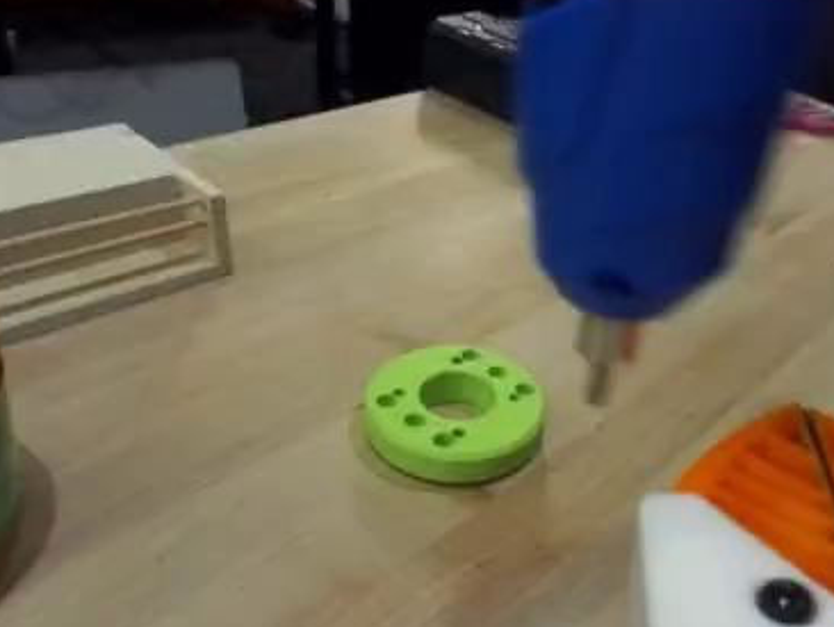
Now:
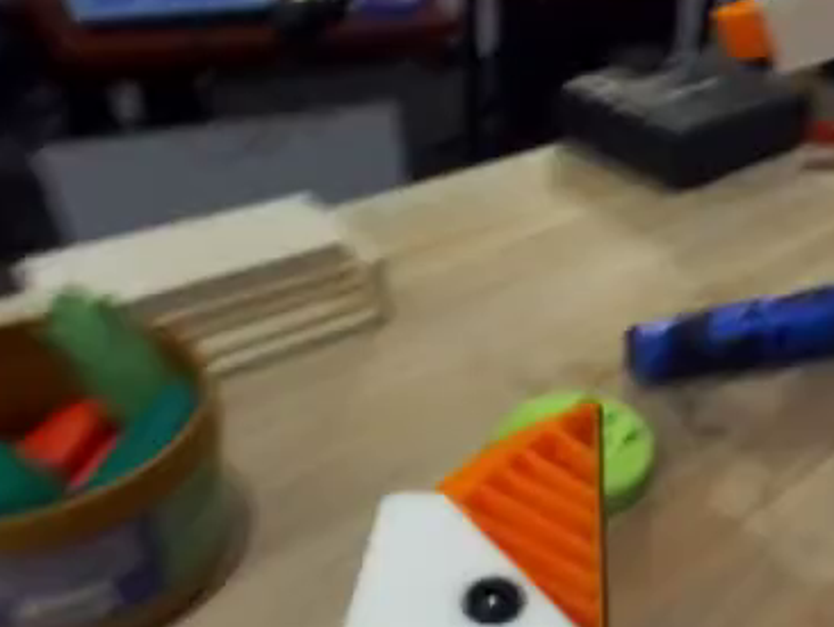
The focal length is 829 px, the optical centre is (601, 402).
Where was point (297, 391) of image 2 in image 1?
[116, 351]
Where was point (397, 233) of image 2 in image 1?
[239, 178]
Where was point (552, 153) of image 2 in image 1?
[417, 102]
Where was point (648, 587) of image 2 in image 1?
[543, 554]
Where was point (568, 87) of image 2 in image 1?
[435, 27]
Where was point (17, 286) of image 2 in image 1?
out of view
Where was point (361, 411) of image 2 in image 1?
[197, 372]
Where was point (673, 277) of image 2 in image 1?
hidden
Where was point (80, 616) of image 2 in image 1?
out of view
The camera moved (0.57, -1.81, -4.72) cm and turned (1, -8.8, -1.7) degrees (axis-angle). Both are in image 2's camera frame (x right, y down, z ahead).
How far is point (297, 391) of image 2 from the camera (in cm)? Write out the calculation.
In image 1: (116, 351)
Lens distortion: small
With the camera's turn undone = (116, 351) rotated by (-1, 8.8, 1.7) degrees = (276, 357)
Parallax in y = 357 - 391 = -34 px
Pixels from centre = 357 - 402 = -45 px
Depth = (focal length * move down - pixels from centre * move ahead) / parallax = (829 * (-1.81) - (-45) * (-4.72)) / (-34) = (-1500.49 - 212.4) / (-34) = -1712.89 / (-34) = 50.4 cm
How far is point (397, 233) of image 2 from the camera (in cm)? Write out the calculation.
In image 1: (239, 178)
Lens distortion: small
With the camera's turn undone = (239, 178) rotated by (-1, 8.8, 1.7) degrees = (389, 196)
Parallax in y = 196 - 233 = -37 px
Pixels from centre = 196 - 402 = -206 px
Depth = (focal length * move down - pixels from centre * move ahead) / parallax = (829 * (-1.81) - (-206) * (-4.72)) / (-37) = (-1500.49 - 972.32) / (-37) = -2472.81 / (-37) = 66.8 cm
